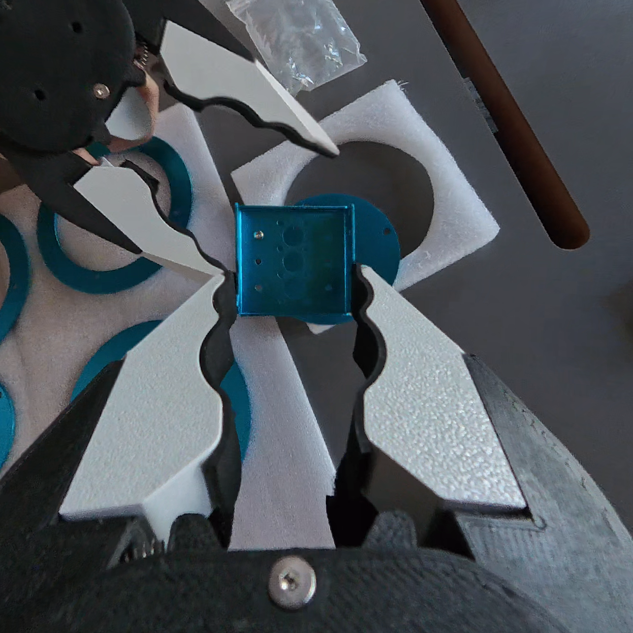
the point at (489, 17) depth estimate (centimetres) = 25.3
the brown rod at (459, 38) z distance from camera (centimetres) = 25.7
the point at (481, 254) camera distance (centimetres) = 22.9
the plastic bag at (296, 22) camera distance (centimetres) = 26.2
